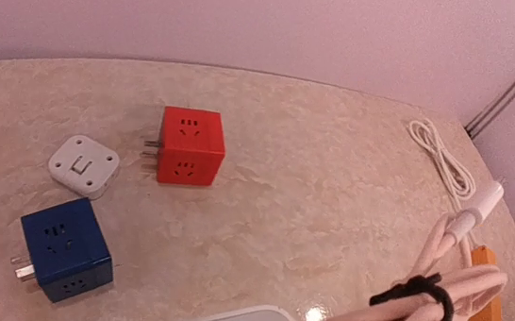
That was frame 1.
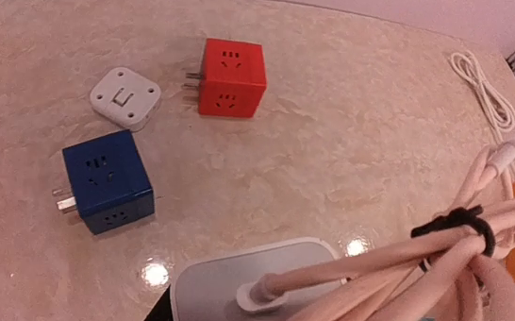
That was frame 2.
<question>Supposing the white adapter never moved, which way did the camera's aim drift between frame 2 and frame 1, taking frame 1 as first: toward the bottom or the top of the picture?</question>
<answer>the bottom</answer>
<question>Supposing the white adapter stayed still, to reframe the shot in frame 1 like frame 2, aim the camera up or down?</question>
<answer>down</answer>
